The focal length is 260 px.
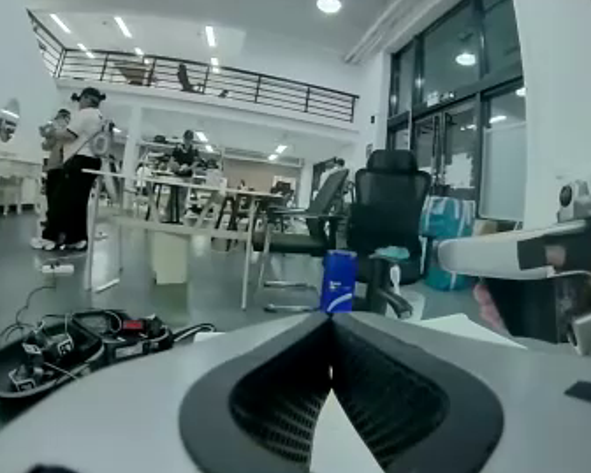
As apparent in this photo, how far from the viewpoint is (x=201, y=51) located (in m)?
5.259

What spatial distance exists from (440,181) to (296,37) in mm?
4754

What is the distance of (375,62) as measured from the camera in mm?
5110

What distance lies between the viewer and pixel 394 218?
157.1 cm

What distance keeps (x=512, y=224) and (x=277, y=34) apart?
19.958 feet

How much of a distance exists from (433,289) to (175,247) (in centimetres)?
224.6

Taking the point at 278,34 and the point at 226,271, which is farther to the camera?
the point at 278,34

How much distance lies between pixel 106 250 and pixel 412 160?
106.97 inches

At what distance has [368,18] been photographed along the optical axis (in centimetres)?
454.0

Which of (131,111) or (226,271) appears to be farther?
(131,111)

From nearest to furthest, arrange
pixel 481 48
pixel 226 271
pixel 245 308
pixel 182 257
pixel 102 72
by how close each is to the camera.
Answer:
1. pixel 245 308
2. pixel 182 257
3. pixel 226 271
4. pixel 481 48
5. pixel 102 72

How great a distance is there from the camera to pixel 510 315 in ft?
0.547

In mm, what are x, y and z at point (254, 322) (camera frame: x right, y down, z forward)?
(-233, 485, 1501)

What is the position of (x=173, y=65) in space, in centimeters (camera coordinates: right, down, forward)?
(-291.1, -374.8, 506.0)

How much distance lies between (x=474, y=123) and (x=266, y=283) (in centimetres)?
346.6

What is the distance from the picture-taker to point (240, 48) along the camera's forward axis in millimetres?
5247

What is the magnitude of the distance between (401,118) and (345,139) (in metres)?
1.580

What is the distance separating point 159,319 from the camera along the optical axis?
122.7 cm

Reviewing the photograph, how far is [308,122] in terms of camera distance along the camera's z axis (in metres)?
5.598

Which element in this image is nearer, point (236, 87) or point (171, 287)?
point (171, 287)

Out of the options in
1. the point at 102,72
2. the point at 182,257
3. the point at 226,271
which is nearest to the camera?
the point at 182,257

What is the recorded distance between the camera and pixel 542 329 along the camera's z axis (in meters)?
0.149

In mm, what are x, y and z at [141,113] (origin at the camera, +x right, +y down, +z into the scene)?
(-3198, -2362, 4693)
